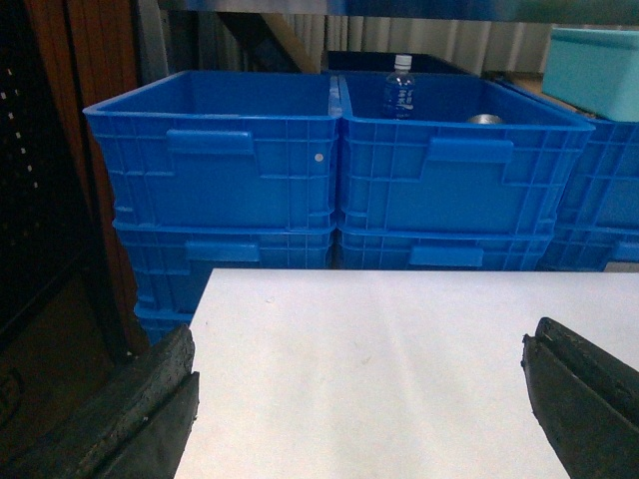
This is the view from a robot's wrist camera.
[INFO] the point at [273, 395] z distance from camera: 39.0 centimetres
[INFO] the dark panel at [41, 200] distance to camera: 84.6 centimetres
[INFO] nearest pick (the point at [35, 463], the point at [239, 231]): the point at [35, 463]
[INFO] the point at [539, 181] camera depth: 53.4 centimetres
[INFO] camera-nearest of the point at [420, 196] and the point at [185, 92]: the point at [420, 196]
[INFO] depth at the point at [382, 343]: 45.7 centimetres
